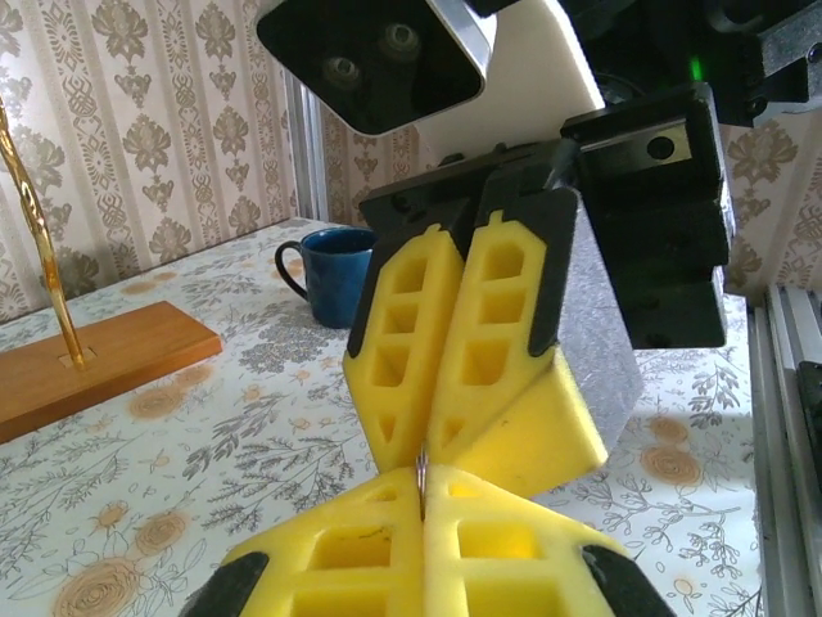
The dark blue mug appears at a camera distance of 510 mm.
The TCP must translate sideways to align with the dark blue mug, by 88 mm to the left.
